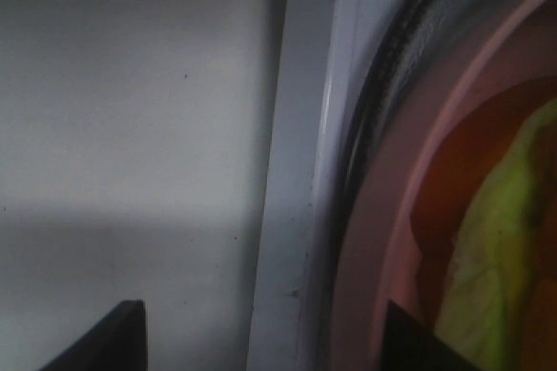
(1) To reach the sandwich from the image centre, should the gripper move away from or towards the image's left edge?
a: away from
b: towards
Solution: a
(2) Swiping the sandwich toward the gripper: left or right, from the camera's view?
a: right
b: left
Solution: b
